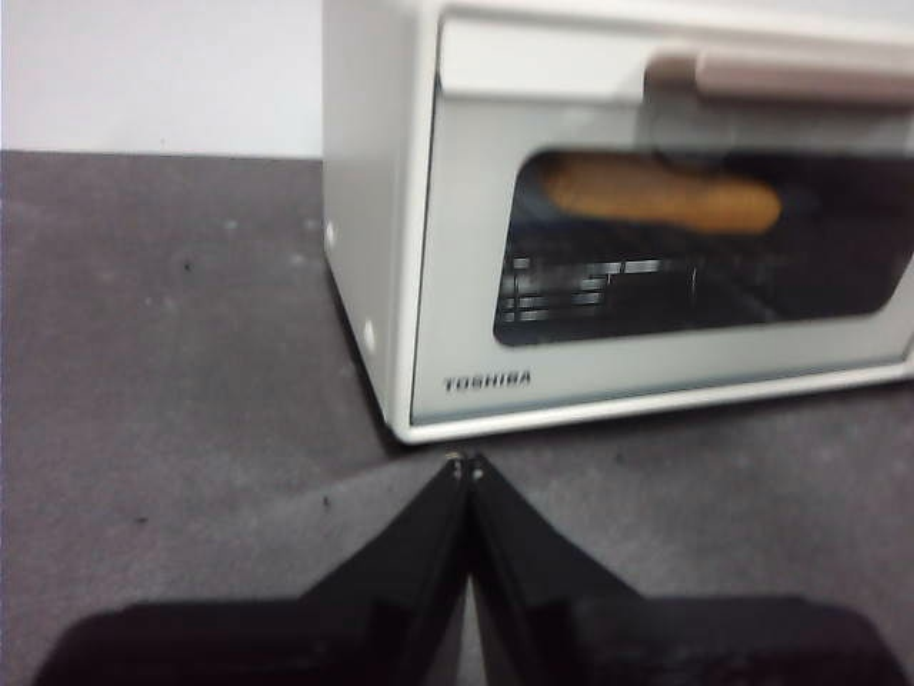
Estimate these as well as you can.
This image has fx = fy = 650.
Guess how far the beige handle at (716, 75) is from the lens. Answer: 20.4 cm
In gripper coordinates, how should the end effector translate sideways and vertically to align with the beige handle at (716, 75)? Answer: 7.7 cm right, 7.8 cm up
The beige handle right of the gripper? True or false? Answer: true
